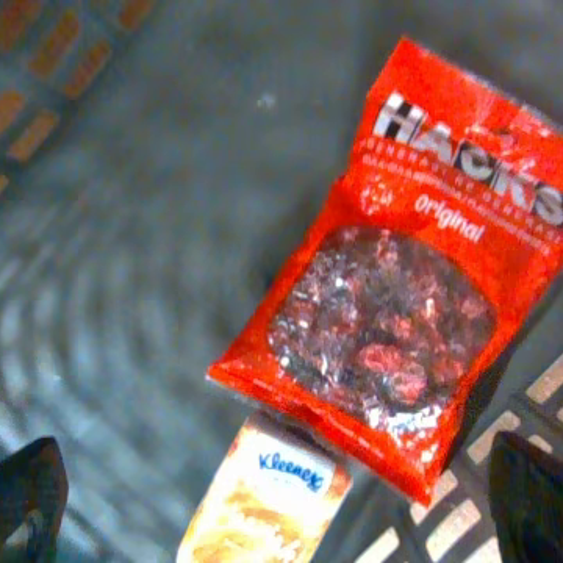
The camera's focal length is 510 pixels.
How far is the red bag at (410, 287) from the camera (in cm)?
20.7
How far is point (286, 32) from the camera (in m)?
0.23
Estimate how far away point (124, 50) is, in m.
0.22
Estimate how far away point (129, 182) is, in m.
0.24
